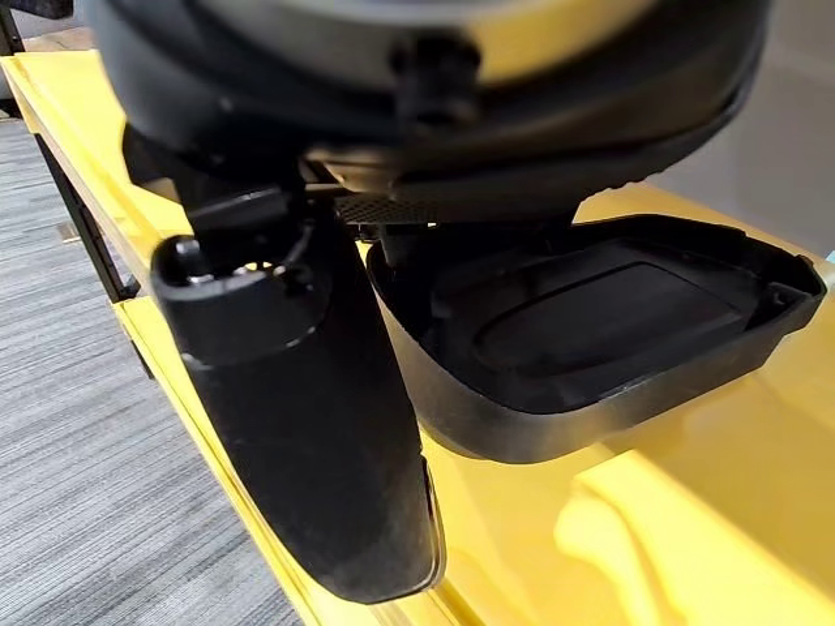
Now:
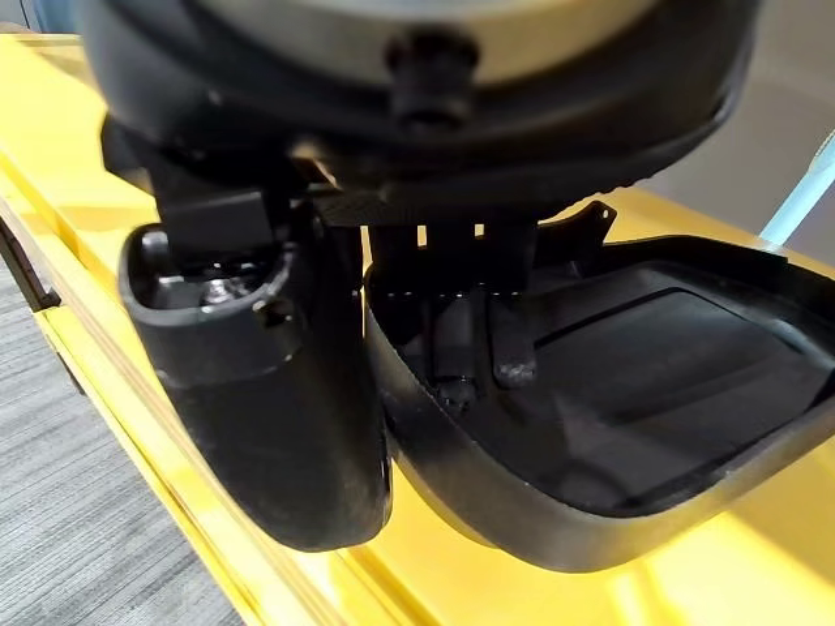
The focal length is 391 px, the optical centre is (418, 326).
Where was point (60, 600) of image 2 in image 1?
[126, 567]
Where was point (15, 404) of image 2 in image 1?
[91, 385]
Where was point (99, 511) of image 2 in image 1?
[163, 488]
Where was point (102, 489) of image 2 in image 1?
[166, 467]
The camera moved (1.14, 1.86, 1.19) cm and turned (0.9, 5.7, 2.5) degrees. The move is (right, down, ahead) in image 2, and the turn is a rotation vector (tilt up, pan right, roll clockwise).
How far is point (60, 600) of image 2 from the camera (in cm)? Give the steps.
Match in image 1: (126, 567)
Lens distortion: too large to triangulate
Depth by eye ≈ 58.1 cm
